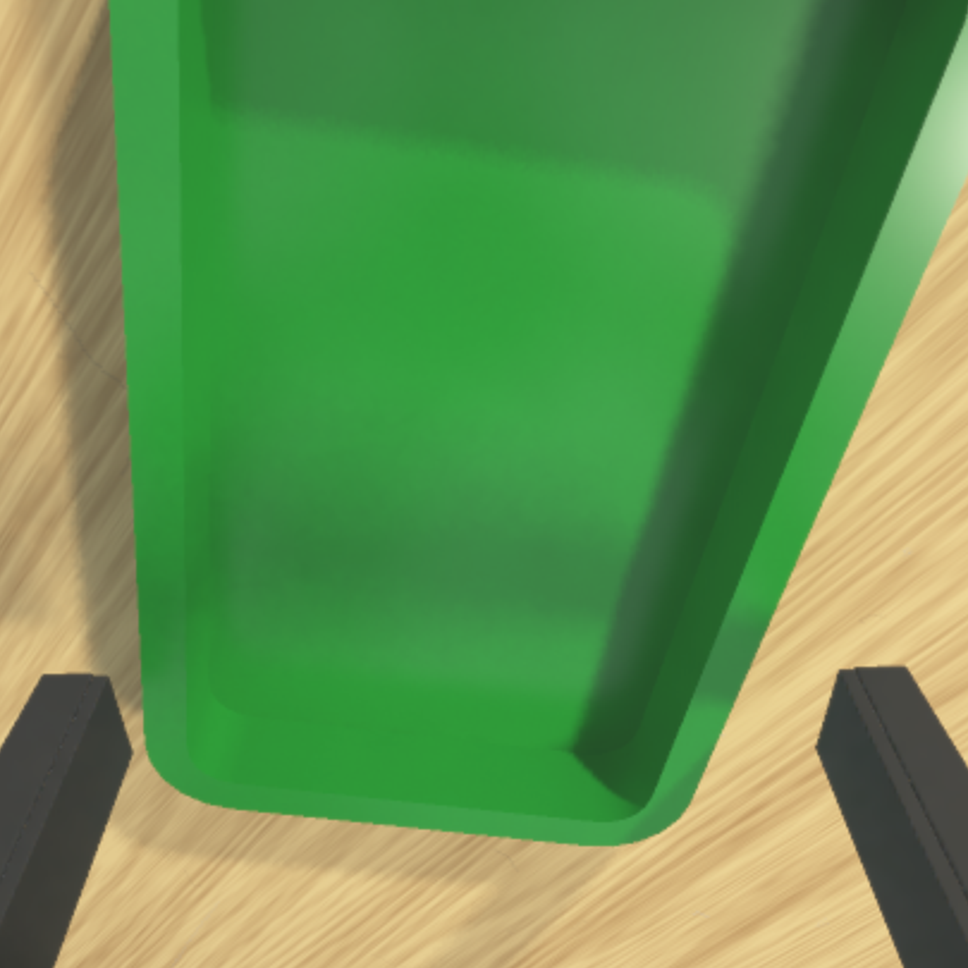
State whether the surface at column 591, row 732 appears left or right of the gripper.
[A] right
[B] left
[A]
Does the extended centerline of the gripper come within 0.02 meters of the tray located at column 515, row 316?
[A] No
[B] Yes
[A]
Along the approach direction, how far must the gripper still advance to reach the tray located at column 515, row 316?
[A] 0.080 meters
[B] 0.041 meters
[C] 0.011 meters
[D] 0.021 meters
[D]
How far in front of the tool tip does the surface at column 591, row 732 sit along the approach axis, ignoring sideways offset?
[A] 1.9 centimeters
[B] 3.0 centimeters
[A]
